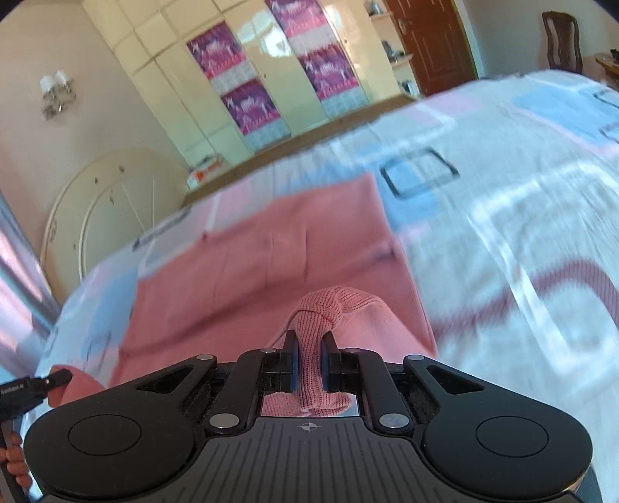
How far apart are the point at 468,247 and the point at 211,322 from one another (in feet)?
1.17

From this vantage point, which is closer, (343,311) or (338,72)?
(343,311)

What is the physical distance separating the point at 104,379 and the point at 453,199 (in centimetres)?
68.5

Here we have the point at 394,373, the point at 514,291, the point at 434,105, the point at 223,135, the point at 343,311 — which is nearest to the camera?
the point at 394,373

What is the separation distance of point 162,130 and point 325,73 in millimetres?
1577

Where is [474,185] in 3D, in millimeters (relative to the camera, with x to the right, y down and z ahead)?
(230, -116, 346)

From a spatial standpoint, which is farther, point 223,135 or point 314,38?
point 223,135

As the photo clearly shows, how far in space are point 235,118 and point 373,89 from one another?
129.5 cm

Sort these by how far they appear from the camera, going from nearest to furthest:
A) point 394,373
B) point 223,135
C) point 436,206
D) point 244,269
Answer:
point 394,373 < point 436,206 < point 244,269 < point 223,135

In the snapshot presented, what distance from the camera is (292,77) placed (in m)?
2.11

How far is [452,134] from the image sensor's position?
45.3cm

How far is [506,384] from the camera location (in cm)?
18.7

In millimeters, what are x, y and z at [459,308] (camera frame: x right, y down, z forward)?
(147, 39, 256)

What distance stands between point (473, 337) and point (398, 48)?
318.4cm

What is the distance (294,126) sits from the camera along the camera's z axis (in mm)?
2406

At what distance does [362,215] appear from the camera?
0.40m

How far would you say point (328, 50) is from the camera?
6.434 feet

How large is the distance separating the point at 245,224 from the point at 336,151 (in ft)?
0.85

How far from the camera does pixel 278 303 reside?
364 mm

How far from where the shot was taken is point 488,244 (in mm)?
281

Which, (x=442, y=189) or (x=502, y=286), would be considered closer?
(x=502, y=286)

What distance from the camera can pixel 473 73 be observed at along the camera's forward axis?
243.5 centimetres

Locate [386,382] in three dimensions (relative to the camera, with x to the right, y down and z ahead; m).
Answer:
(0.021, 0.032, 0.074)
